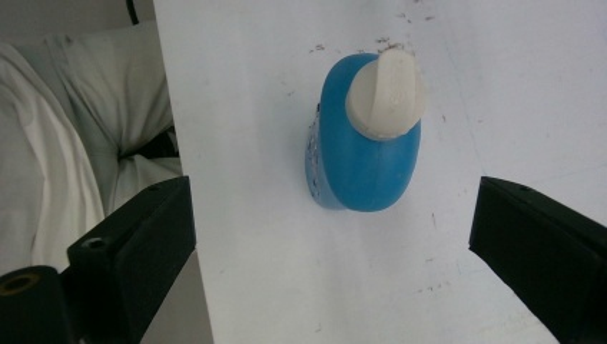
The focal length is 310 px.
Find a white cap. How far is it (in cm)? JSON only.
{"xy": [387, 98], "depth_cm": 12.0}
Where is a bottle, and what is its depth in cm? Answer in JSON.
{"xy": [365, 129], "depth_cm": 13.0}
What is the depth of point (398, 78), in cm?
11.9
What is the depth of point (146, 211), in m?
0.075
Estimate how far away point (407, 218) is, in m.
0.313
